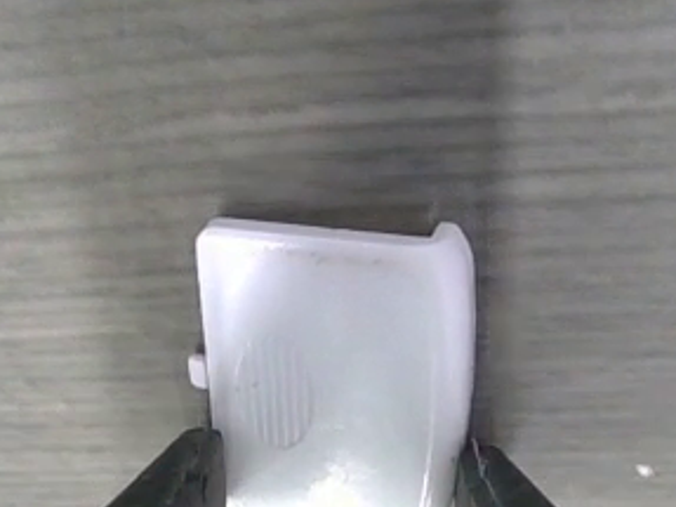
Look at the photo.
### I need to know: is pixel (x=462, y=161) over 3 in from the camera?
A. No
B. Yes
B.

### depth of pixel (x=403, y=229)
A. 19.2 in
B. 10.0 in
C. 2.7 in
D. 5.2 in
D.

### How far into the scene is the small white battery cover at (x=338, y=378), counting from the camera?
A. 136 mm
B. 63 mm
A.

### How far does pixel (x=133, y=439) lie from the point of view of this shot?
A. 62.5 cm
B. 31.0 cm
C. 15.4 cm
C.

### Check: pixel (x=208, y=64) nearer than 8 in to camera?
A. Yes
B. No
A.

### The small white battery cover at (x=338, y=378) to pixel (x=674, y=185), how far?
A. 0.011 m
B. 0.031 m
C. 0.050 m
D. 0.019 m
C.

